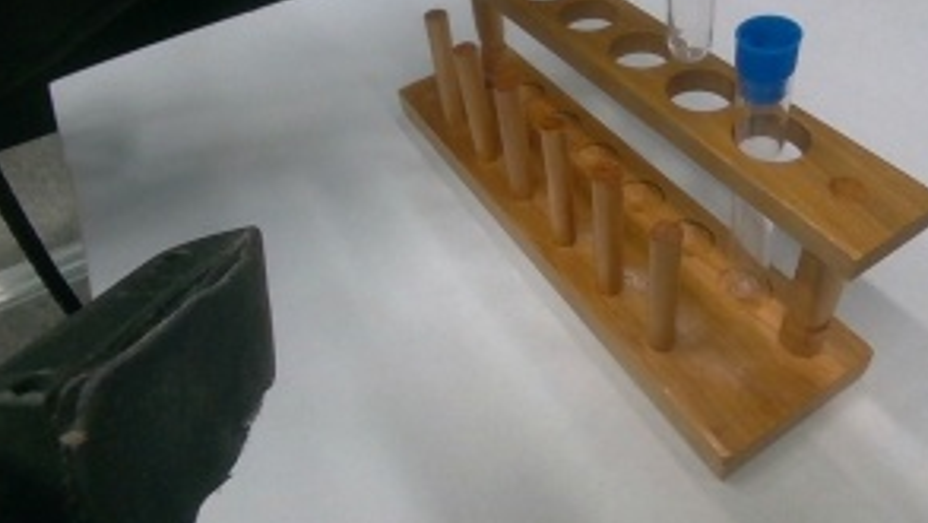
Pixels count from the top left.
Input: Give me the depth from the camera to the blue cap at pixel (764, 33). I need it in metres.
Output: About 0.176 m from the camera.
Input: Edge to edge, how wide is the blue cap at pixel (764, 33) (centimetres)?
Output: About 1.5 cm.
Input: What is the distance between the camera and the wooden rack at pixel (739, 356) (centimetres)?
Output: The camera is 23.2 cm from the wooden rack at pixel (739, 356).
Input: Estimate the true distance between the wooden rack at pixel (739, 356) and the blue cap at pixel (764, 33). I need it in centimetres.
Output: The distance is about 11.0 cm.
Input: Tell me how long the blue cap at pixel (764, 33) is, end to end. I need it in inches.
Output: Probably 0.9 in.
